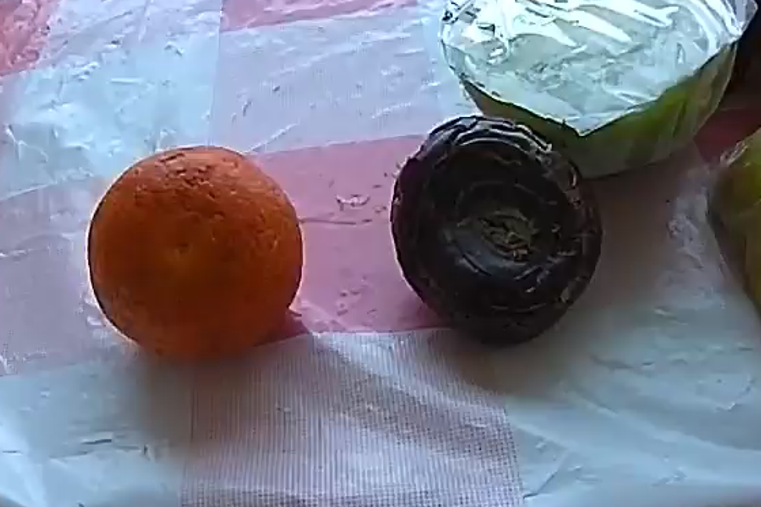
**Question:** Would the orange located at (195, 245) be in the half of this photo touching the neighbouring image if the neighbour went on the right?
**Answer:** no

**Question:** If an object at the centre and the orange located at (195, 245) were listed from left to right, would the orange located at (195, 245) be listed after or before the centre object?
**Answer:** before

